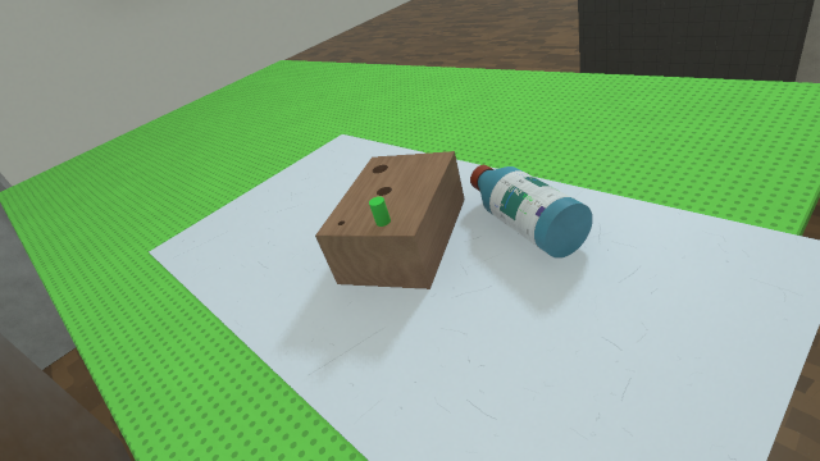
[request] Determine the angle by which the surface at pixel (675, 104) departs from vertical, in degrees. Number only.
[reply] 90
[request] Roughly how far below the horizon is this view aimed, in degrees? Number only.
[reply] 35
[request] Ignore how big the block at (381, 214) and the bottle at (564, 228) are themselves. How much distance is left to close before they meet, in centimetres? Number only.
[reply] 1.3
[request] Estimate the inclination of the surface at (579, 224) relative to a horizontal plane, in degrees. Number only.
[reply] 90
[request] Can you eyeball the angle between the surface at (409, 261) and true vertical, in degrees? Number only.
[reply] 0
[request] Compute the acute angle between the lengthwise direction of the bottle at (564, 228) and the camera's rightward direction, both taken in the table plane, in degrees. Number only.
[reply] 63
